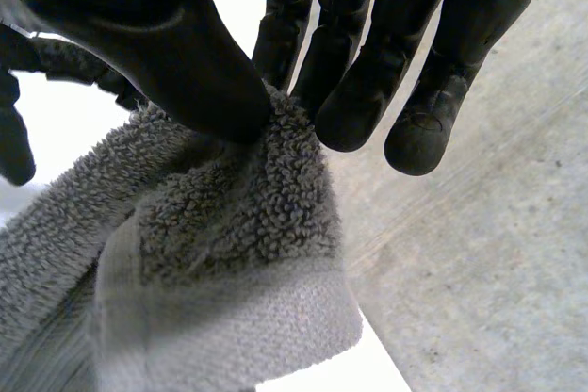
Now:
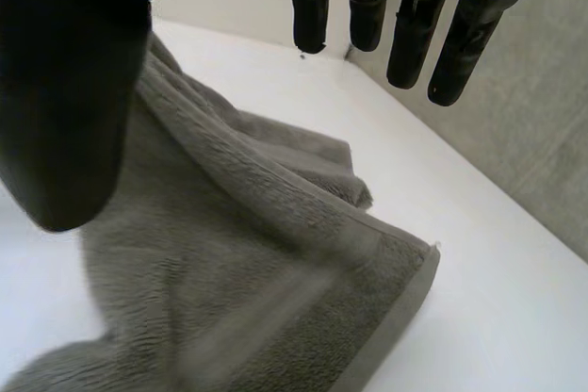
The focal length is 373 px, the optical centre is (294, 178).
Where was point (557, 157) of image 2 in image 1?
[380, 254]
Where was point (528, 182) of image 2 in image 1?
[355, 267]
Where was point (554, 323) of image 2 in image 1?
out of view
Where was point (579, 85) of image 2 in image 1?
[406, 201]
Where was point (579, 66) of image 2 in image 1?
[408, 186]
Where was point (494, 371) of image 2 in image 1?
out of view
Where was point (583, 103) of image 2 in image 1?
[406, 217]
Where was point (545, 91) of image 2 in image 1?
[382, 197]
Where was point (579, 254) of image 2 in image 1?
[379, 336]
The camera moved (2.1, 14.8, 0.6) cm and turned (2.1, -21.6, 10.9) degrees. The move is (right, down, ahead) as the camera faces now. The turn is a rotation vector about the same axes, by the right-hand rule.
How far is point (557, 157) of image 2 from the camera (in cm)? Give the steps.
Same point in image 1: (380, 254)
Lens distortion: small
Without the rotation = (380, 254) rotated by (-2.1, 21.6, -10.9) degrees = (570, 248)
Shift in y = 248 - 157 = 91 px
Pixels from centre = 248 - 178 = 70 px
Depth = (focal length * move down - pixels from centre * move ahead) / shift = (373 * 14.8 - 70 * 0.6) / 91 = (5520.4 - 42) / 91 = 5478.4 / 91 = 60.2 cm
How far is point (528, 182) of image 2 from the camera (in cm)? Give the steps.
Same point in image 1: (355, 267)
Lens distortion: small
Without the rotation = (355, 267) rotated by (-2.1, 21.6, -10.9) degrees = (539, 267)
Shift in y = 267 - 182 = 85 px
Pixels from centre = 267 - 178 = 89 px
Depth = (focal length * move down - pixels from centre * move ahead) / shift = (373 * 14.8 - 89 * 0.6) / 85 = (5520.4 - 53.4) / 85 = 5467 / 85 = 64.3 cm
